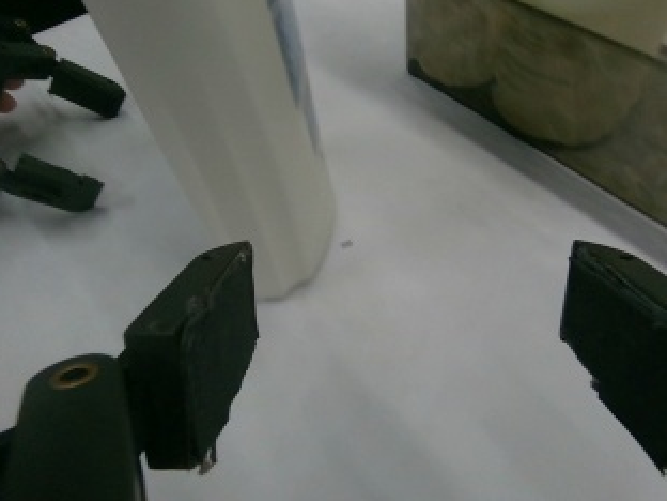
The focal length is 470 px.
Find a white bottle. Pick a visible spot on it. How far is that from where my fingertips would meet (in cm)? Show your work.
Where the fingertips would meet: at (405, 270), depth ~ 11.2 cm
White bottle: at (204, 46), depth ~ 13.8 cm
Forward = object depth - fingertip depth = 13.8 - 11.2 = 2.6 cm
Right of the fingertips ~ -5.8 cm
Down from the fingertips ~ -6.5 cm
Straight-line distance = sqrt(forward**2 + right**2 + down**2) = sqrt(2.6**2 + (-5.8)**2 + (-6.5)**2) = 9.1 cm
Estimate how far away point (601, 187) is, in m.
0.246
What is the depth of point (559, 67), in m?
0.223
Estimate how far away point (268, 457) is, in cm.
18.1
